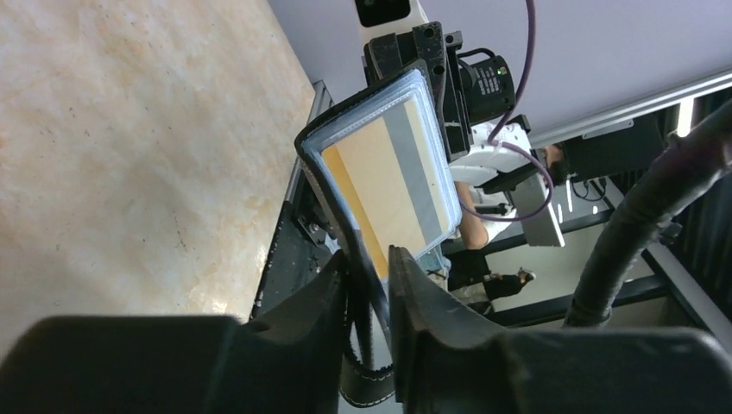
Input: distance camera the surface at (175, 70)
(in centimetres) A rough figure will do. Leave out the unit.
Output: 33
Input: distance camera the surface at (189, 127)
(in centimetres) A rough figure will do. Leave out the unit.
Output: 32
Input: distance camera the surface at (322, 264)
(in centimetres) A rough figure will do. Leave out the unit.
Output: 48
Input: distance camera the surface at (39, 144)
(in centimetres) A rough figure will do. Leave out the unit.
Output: 20
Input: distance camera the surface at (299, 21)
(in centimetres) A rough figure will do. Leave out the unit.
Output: 67
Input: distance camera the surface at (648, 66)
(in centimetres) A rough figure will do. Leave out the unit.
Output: 72
